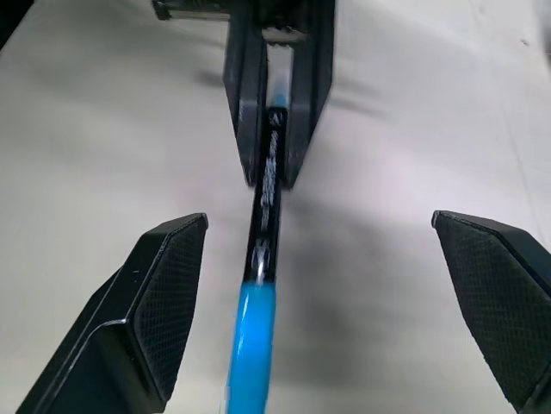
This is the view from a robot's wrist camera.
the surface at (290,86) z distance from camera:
12.0 centimeters.
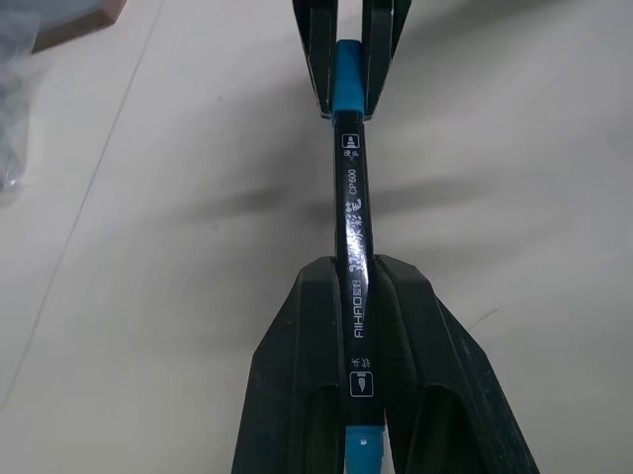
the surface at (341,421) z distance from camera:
6.2 centimeters.
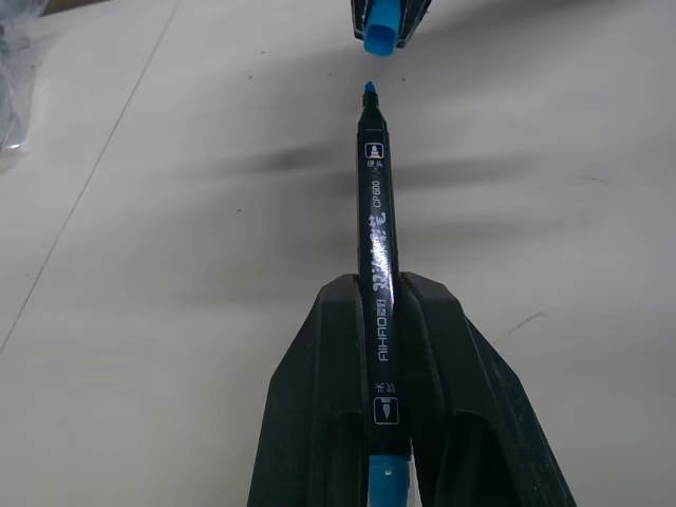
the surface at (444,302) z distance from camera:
7.7 centimeters.
